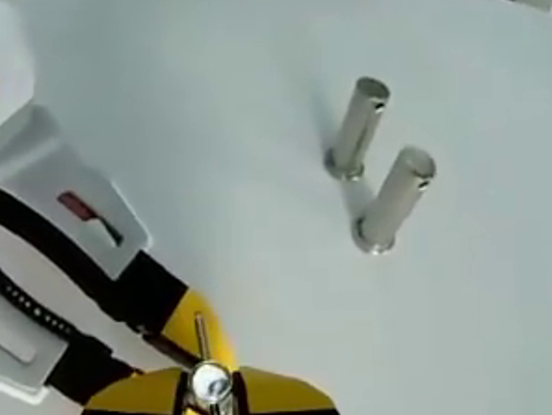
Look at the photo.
How much further away from here is the surface at (x=289, y=34) than the metal pin near (x=212, y=384)? Roughly is fine.
24cm
What depth would a depth sensor at the camera report for the surface at (x=502, y=116)? Roughly is fine.
33cm
How far is the metal pin near (x=212, y=384) from the surface at (x=446, y=95)? Roughly is fine.
32cm
How far from the camera would you say the surface at (x=0, y=332) is? Roughly is fine.
9cm
